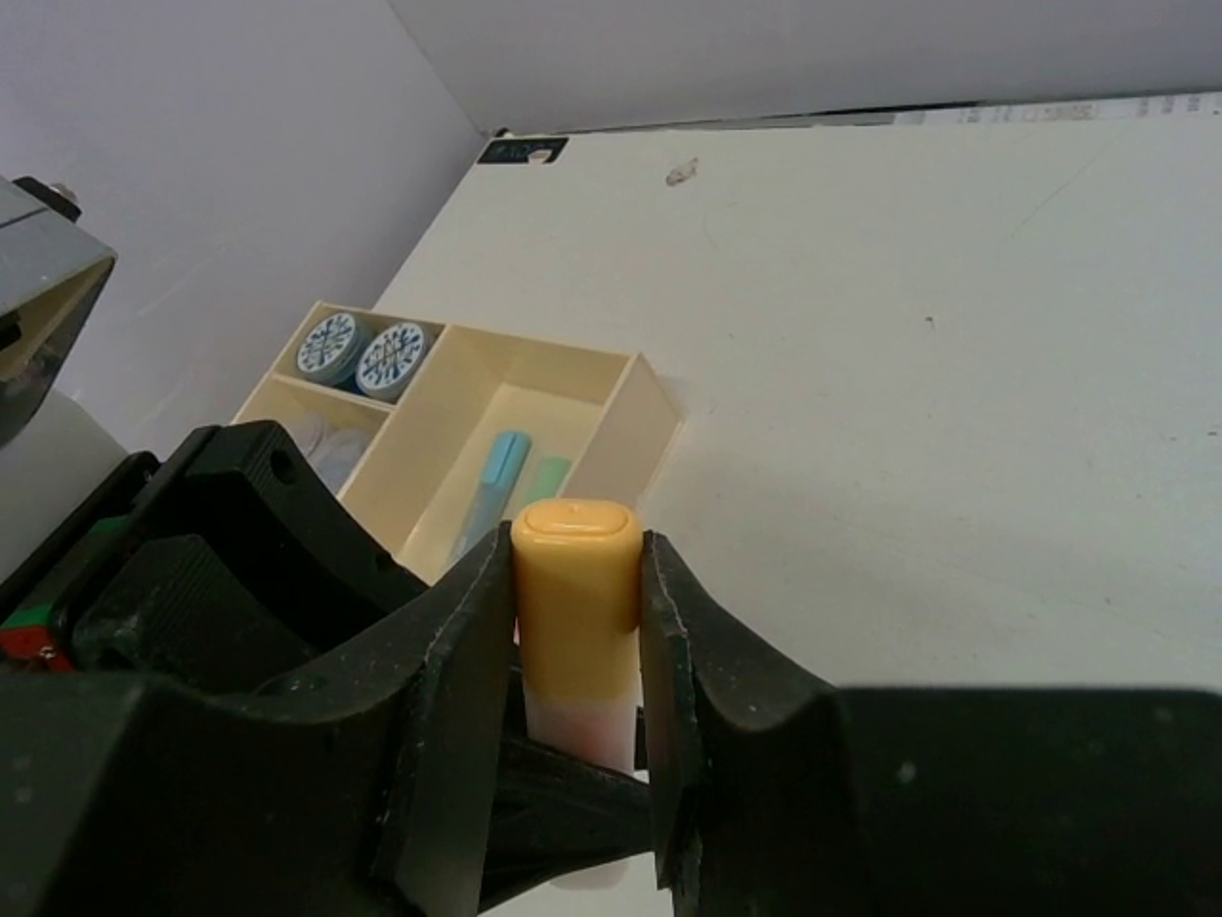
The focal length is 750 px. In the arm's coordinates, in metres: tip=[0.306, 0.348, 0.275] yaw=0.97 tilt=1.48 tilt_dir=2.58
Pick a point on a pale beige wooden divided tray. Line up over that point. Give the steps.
Pale beige wooden divided tray: at (648, 383)
Going straight down, the gripper lands at: (580, 553)
Gap right in the image ≈ -0.067 m, after correcting for the viewing angle (in raw pixels, the point is right of the landing spot)
Gap up in the image ≈ 0.220 m
Image right, in the arm's axes = (cos(yaw), sin(yaw)) = (cos(0.97), sin(0.97)) = (0.565, 0.825)
Image up, in the arm's axes = (-sin(yaw), cos(yaw)) = (-0.825, 0.565)
Move = gap right * image right + gap up * image up = -0.067 * (0.565, 0.825) + 0.220 * (-0.825, 0.565) = (-0.219, 0.069) m
Goal = tip + move = (0.306, 0.348) + (-0.219, 0.069) = (0.087, 0.417) m
Distance to move = sqrt((-0.219)^2 + 0.069^2) = 0.230 m
Lined up already (within 0.02 m)? 0.230 >= 0.02, so no
